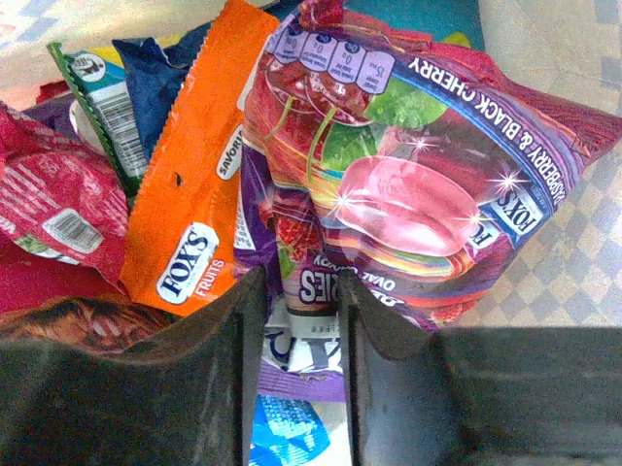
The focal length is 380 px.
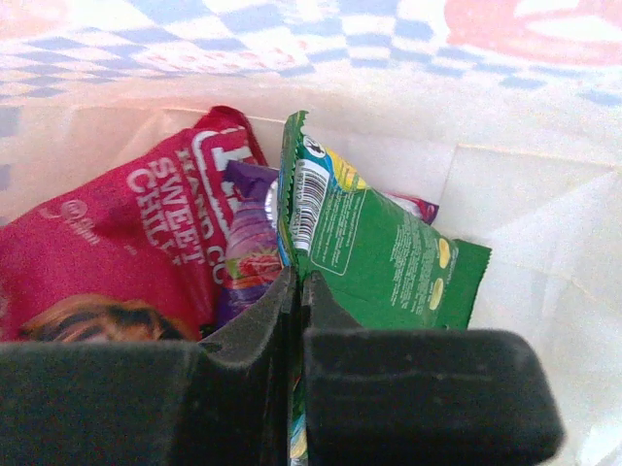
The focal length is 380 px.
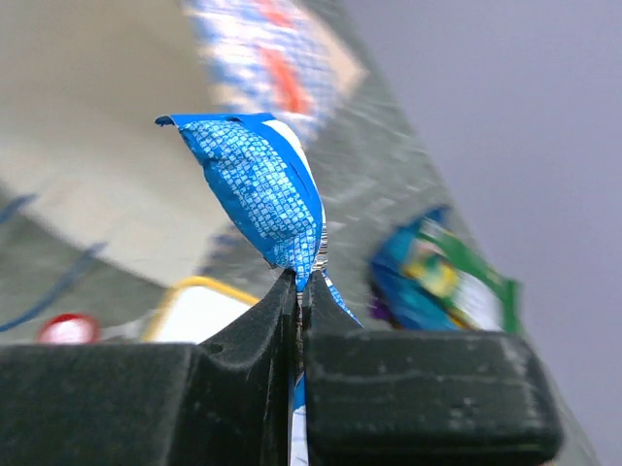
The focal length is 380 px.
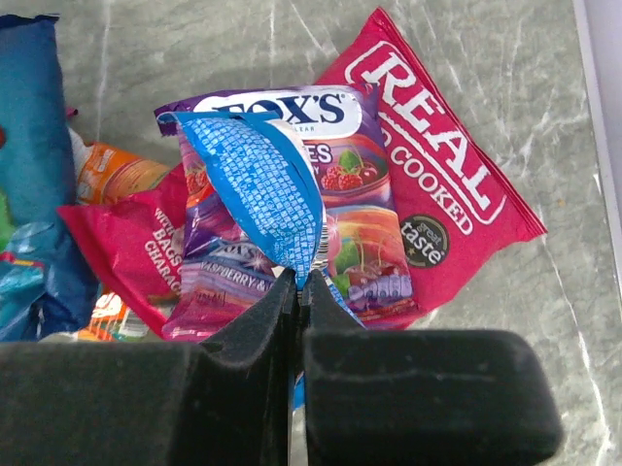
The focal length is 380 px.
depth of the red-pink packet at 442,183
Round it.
0.24 metres
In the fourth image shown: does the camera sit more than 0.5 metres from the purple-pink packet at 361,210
No
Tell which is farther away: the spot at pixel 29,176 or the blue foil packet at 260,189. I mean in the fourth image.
The spot at pixel 29,176
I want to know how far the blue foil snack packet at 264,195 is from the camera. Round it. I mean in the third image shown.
0.13 metres
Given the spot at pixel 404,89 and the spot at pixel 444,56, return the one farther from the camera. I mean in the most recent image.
The spot at pixel 444,56
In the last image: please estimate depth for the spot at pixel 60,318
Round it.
0.19 metres
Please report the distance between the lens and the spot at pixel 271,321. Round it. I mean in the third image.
0.09 metres
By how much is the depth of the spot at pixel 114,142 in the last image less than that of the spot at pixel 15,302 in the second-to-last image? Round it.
0.06 metres
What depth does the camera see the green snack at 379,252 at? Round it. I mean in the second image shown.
0.18 metres
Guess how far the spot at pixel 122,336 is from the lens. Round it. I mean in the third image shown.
0.35 metres
